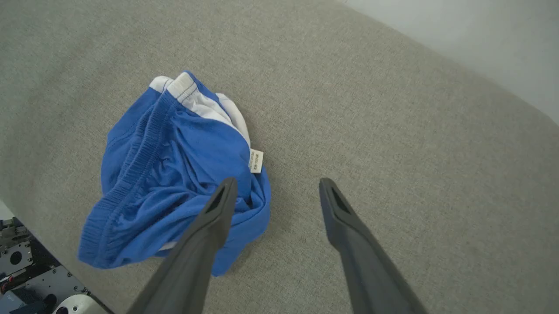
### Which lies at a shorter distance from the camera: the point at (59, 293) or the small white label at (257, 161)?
the small white label at (257, 161)

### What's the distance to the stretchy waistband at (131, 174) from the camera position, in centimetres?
18.0 centimetres

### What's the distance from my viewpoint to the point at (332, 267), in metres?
0.201 metres

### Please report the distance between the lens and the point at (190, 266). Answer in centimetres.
6.4 centimetres

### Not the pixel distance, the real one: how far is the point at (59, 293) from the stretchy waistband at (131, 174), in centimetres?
42.2 centimetres

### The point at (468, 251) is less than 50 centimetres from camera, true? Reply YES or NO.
YES

